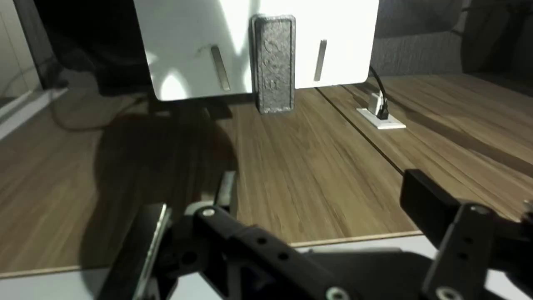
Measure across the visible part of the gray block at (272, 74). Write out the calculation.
True span ≈ 12.1 cm
Endpoints: (272, 16), (272, 113)
Span in pixels = 113 - 16 = 97 px
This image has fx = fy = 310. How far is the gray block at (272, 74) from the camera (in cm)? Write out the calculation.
Depth = focal length * true span / span in pixels = 310 * 12.1 / 97 = 38.7 cm
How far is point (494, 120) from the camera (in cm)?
87.4
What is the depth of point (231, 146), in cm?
75.3
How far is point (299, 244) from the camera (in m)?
0.477
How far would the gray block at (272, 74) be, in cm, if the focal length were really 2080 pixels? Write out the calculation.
Depth = focal length * true span / span in pixels = 2080 * 12.1 / 97 = 259.5 cm
